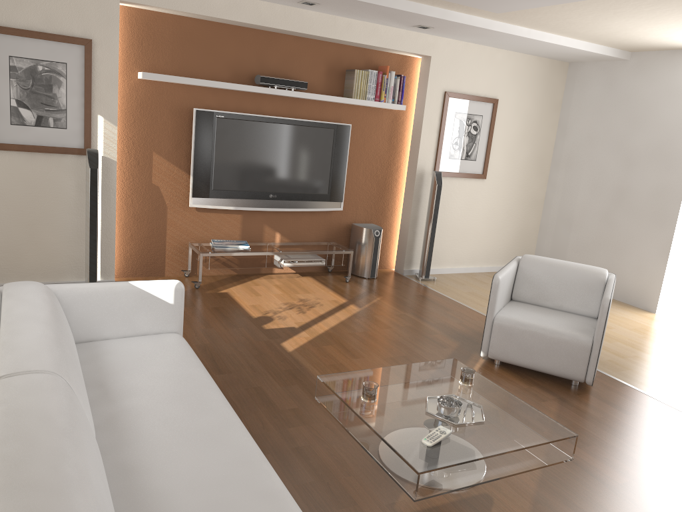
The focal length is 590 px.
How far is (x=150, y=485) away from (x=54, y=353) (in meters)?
0.58

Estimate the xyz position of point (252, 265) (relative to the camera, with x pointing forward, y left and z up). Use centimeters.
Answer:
(556, 83, -8)

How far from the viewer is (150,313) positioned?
3.12 m

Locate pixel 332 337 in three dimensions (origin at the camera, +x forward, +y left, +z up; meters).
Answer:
(4.43, 0.06, -0.61)

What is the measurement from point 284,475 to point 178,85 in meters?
3.71

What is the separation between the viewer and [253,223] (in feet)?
19.1

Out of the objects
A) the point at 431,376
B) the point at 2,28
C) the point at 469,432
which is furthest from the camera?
the point at 2,28

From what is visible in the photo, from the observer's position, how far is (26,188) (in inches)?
181

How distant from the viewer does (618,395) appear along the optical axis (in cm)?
393

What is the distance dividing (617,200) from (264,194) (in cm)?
379

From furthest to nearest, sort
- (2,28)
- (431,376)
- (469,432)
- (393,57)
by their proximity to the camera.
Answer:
(393,57) > (2,28) > (431,376) > (469,432)

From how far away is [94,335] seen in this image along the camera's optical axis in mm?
3010

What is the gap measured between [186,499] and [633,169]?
19.3 ft

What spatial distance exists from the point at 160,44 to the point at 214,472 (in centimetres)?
408

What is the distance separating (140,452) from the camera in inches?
82.3

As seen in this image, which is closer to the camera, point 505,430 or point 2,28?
point 505,430

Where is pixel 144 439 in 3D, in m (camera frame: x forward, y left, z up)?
(2.17, 0.72, -0.67)

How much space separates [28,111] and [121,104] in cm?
76

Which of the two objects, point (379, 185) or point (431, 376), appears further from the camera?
point (379, 185)

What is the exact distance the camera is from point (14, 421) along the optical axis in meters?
1.60

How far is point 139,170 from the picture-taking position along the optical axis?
519cm

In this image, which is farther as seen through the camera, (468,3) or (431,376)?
(468,3)

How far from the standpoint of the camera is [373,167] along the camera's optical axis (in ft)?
20.7
